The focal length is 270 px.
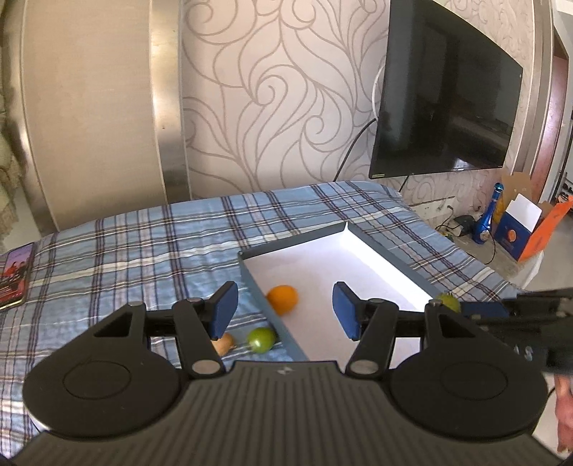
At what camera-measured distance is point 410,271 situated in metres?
0.30

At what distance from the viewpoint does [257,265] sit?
1.107 ft

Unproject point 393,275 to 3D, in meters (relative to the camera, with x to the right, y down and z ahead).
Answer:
(0.141, 0.066, 0.326)

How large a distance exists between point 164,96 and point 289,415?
0.51 meters

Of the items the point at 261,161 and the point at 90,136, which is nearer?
the point at 90,136

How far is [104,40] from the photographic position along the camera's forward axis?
0.31 m

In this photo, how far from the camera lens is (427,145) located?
69.7 centimetres

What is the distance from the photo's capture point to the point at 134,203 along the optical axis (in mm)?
501

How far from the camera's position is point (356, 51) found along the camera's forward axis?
554 mm

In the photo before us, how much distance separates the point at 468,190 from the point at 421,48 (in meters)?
0.85

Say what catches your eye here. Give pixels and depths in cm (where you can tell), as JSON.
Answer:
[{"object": "blue bottle", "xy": [485, 222], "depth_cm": 101.5}, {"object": "television", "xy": [448, 96], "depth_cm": 62.5}, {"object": "green fruit", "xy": [261, 340], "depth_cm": 24.3}, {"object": "plaid cloth", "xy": [143, 251], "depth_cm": 36.9}, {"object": "phone", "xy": [16, 274]}, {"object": "brown fruit", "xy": [224, 345]}]

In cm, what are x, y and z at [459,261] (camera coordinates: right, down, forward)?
(29.4, 6.1, 38.1)

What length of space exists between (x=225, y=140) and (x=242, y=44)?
0.22m

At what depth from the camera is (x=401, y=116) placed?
60.5 centimetres

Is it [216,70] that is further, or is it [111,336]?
[216,70]

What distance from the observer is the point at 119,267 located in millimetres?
335

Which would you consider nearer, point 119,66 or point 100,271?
point 100,271

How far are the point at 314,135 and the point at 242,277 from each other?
448 millimetres
